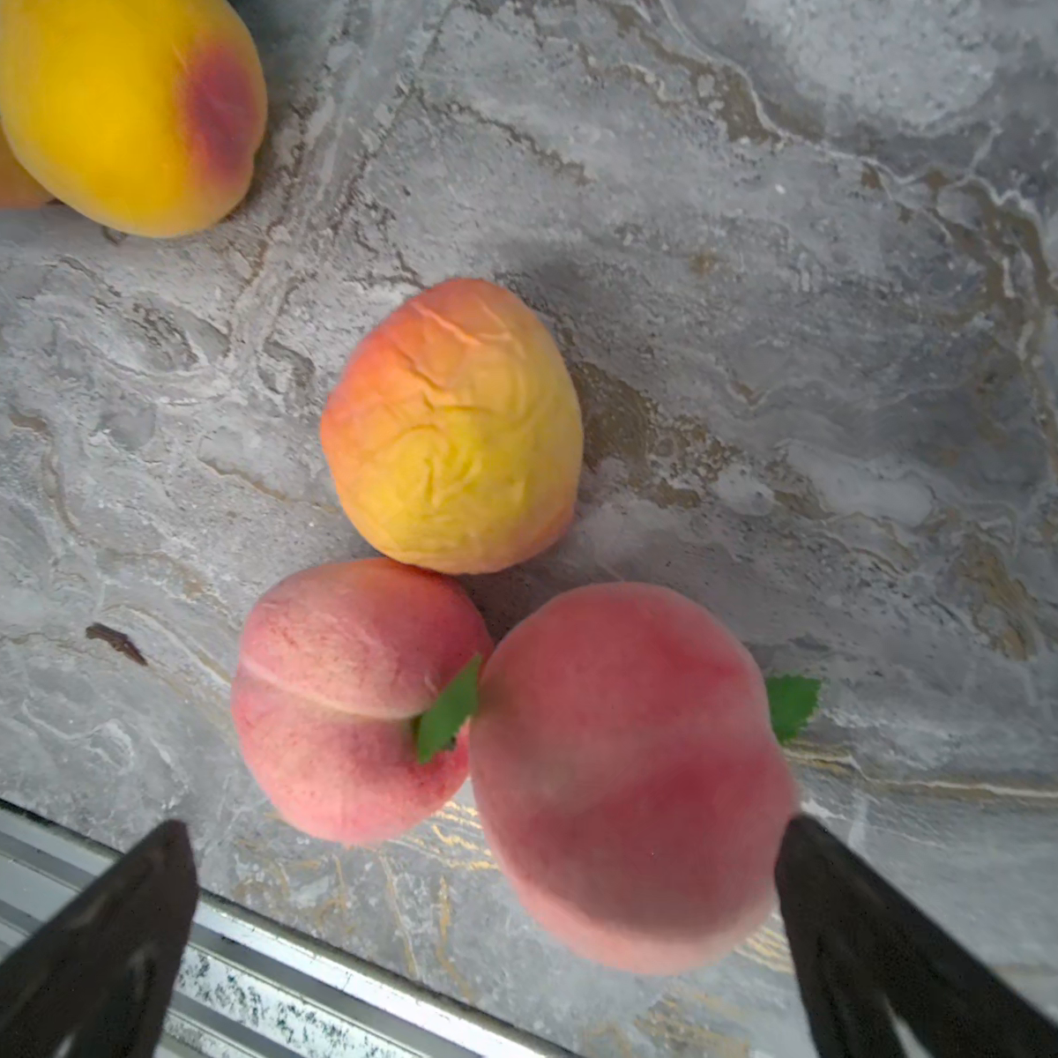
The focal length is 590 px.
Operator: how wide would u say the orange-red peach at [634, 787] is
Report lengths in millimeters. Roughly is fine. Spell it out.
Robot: sixty-five millimetres
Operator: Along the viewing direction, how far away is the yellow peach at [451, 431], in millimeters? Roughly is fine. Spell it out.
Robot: one hundred thirty-five millimetres
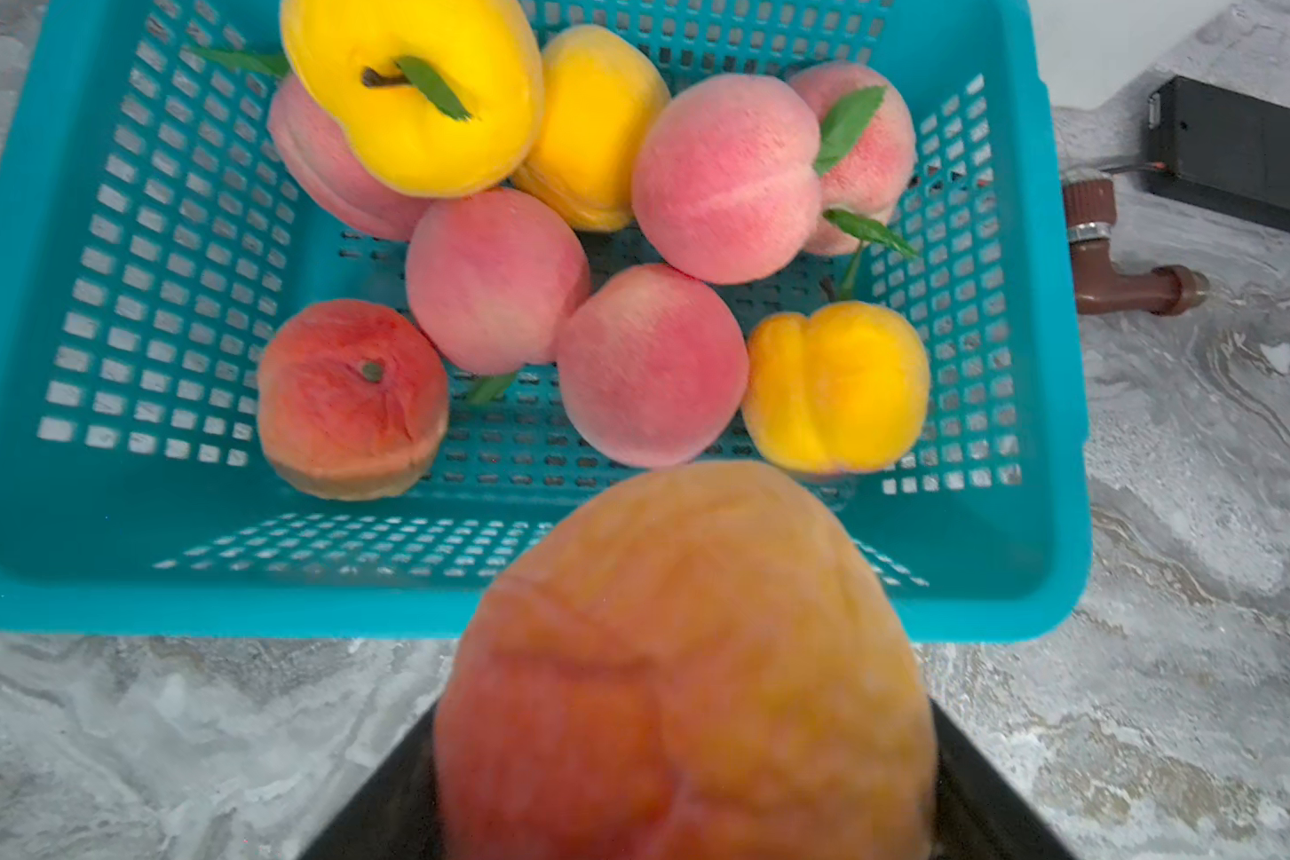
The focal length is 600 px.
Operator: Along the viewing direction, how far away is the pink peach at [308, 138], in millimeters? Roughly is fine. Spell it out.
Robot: two hundred thirty-five millimetres
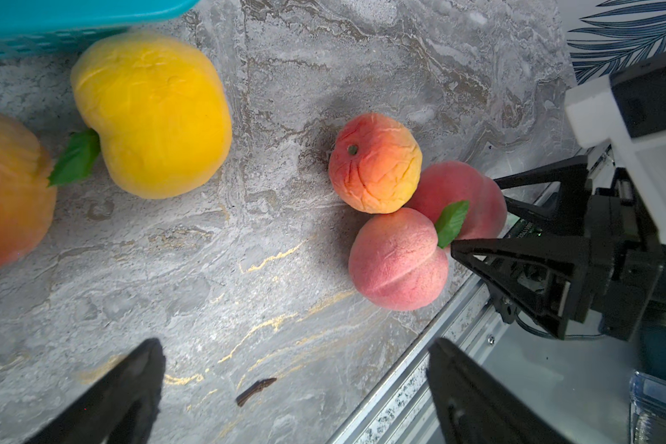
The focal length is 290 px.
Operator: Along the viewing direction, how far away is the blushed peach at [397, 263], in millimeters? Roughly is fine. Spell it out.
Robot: two hundred one millimetres
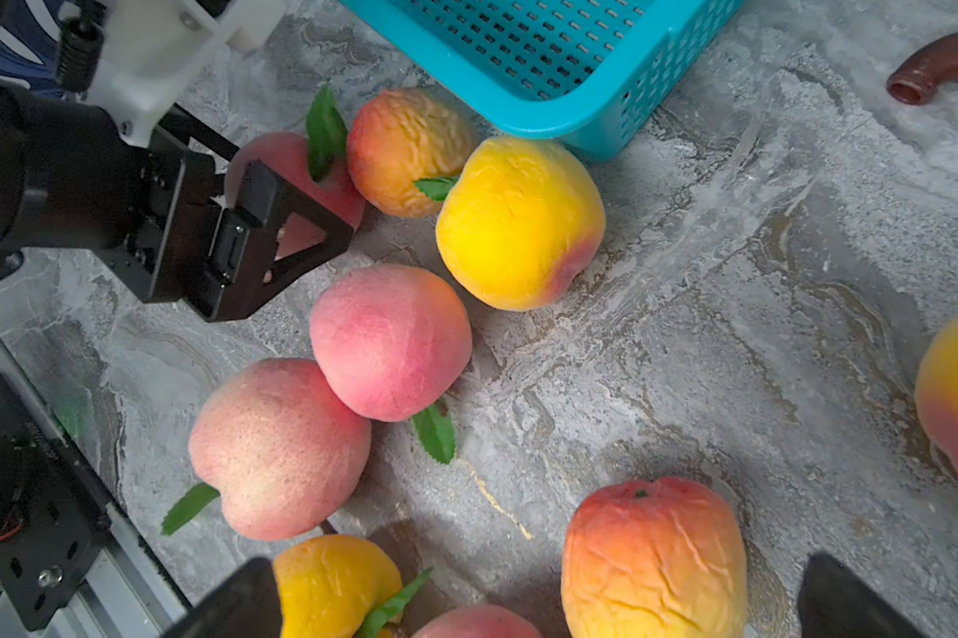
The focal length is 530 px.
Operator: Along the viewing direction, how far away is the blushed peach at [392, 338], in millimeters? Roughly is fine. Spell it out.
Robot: two hundred thirty-four millimetres
